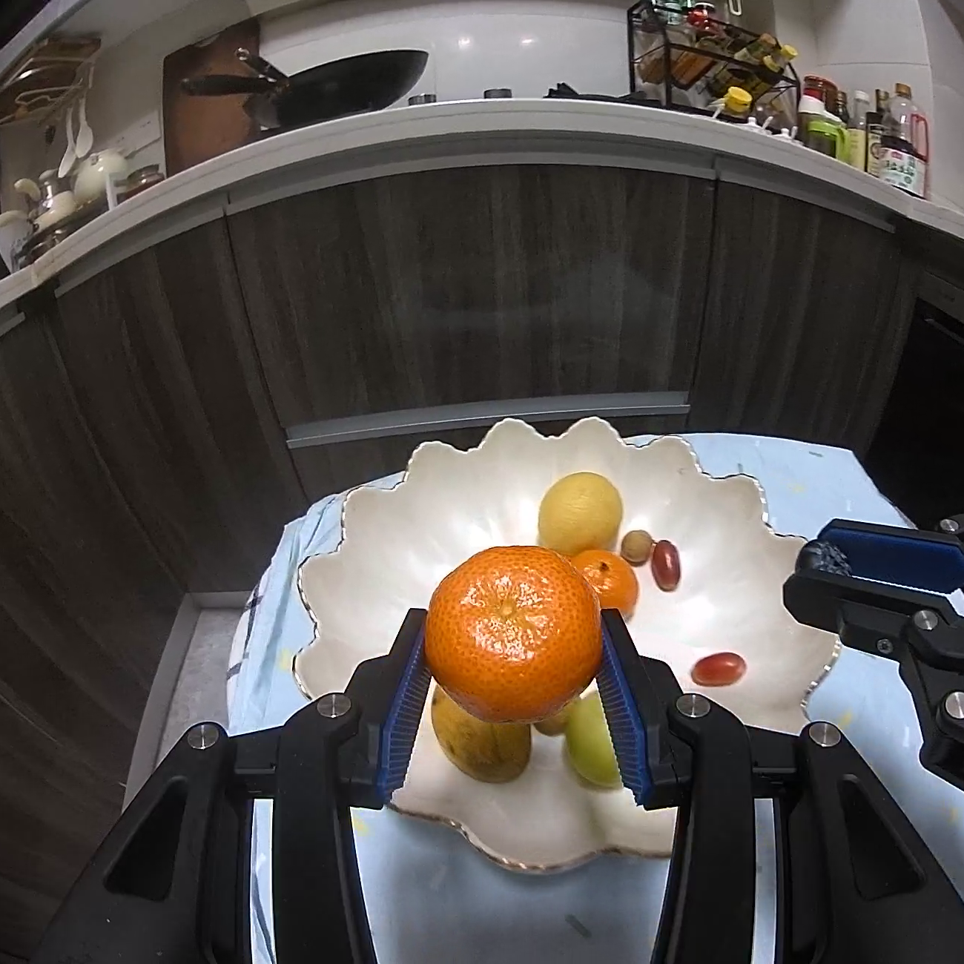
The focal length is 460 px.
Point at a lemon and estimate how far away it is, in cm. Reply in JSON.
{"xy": [581, 510], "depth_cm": 27.9}
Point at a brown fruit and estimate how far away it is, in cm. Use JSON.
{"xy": [664, 563], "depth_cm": 28.5}
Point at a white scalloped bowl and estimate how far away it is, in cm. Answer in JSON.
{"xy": [457, 503], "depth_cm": 31.0}
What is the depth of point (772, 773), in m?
0.06
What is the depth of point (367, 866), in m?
0.16
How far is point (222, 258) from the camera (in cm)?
41.0
